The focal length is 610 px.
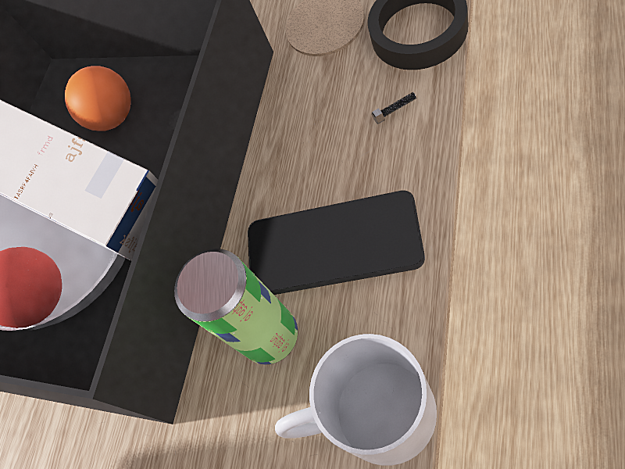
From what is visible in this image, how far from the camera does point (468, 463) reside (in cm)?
106.5

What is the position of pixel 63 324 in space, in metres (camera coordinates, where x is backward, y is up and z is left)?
(-0.591, -0.086, 0.240)

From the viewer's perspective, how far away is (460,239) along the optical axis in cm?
124.1

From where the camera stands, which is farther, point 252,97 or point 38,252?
point 252,97

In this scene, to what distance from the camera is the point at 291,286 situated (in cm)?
53.9

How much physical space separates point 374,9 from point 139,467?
0.488 metres

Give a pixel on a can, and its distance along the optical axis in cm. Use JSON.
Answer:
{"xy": [235, 306], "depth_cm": 40.9}

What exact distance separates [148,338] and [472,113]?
106.3cm

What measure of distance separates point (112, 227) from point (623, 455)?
0.931m

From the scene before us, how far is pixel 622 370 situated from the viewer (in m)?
1.064

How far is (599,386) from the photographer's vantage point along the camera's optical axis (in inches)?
41.81

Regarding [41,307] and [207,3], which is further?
[207,3]

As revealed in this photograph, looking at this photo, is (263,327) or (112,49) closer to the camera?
(263,327)

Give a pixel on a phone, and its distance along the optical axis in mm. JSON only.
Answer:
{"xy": [337, 243], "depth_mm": 545}

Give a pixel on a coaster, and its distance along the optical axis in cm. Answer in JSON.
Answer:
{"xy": [324, 26], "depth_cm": 66.4}

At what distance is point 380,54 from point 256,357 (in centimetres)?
32.8

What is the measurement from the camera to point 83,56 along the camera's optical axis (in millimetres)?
743

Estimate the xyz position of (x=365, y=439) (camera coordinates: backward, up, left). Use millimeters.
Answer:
(-473, -158, -41)

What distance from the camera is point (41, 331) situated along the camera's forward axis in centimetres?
59.4

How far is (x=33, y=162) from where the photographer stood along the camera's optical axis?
1.621 feet
